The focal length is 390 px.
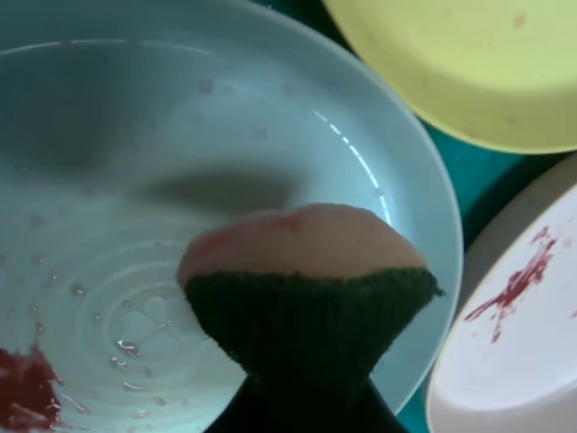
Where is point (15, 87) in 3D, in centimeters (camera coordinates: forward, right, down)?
(8.4, -5.8, -2.7)

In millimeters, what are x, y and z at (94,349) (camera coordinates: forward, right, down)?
(121, -59, 41)

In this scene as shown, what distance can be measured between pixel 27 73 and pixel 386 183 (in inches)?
3.66

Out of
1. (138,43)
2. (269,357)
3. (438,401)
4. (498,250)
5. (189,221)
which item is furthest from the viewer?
(438,401)

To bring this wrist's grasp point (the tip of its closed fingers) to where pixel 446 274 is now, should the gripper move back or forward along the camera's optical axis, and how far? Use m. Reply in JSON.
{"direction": "forward", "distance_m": 0.032}

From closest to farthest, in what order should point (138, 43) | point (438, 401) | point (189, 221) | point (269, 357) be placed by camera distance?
point (269, 357) → point (138, 43) → point (189, 221) → point (438, 401)

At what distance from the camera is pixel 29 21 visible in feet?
0.26

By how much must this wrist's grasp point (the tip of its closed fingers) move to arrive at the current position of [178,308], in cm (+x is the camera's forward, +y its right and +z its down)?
(2.7, -3.7, -0.6)

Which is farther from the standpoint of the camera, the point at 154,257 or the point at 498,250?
the point at 498,250

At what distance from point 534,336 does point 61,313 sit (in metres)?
0.21

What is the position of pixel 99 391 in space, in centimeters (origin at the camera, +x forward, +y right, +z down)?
(12.9, -6.2, 5.7)

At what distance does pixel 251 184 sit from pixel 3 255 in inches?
2.57

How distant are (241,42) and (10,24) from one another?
4.5 centimetres

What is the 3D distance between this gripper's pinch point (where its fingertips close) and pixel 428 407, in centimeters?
11.4

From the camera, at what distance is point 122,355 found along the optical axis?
125 mm

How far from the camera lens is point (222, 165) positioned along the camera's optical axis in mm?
105

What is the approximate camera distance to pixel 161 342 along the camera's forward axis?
126mm

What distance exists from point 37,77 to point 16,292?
0.190ft

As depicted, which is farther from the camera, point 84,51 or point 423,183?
point 423,183

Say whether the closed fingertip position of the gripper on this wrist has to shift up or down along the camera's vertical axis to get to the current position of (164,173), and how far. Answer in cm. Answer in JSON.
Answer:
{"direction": "up", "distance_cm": 4.5}

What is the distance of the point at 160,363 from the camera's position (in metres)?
0.13

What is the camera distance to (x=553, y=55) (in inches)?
4.48

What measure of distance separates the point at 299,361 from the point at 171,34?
73mm

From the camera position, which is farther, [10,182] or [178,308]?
[178,308]

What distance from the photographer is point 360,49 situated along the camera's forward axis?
0.09 m

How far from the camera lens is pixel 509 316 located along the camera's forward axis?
0.18 metres

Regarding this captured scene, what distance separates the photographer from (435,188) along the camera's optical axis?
11.0cm
